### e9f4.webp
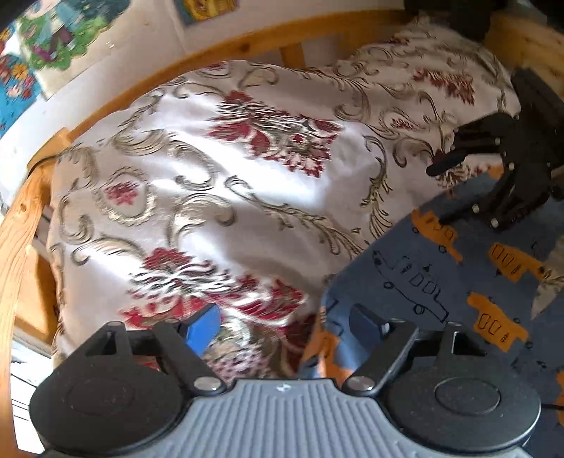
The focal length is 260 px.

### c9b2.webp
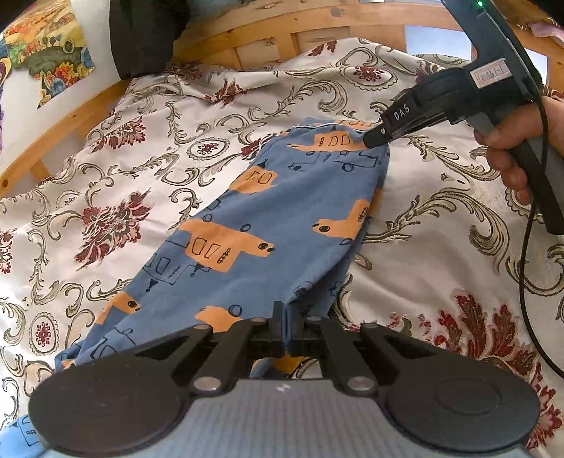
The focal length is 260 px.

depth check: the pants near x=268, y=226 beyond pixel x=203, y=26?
no
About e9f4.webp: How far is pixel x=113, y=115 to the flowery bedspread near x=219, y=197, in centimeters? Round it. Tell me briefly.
Roughly 23 cm in a straight line.
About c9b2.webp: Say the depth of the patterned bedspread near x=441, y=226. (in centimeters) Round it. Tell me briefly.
Roughly 20 cm.
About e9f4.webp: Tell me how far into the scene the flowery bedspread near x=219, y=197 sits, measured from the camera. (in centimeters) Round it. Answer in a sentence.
The flowery bedspread near x=219, y=197 sits about 24 cm away.
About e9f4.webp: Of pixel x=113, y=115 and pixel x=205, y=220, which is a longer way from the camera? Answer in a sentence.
I'd go with pixel x=113, y=115.
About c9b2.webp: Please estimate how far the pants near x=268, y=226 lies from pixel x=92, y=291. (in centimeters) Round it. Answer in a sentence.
It's about 24 cm.
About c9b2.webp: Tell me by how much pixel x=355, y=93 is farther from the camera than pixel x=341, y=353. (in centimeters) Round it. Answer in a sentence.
Pixel x=355, y=93 is farther by 27 cm.
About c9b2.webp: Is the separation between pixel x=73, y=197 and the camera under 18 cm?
no
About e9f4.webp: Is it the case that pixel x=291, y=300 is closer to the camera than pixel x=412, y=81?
yes
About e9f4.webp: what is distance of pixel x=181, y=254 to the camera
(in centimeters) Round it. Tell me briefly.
21 cm, roughly.
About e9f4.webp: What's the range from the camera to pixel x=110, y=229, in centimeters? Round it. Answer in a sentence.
It's about 21 cm away.
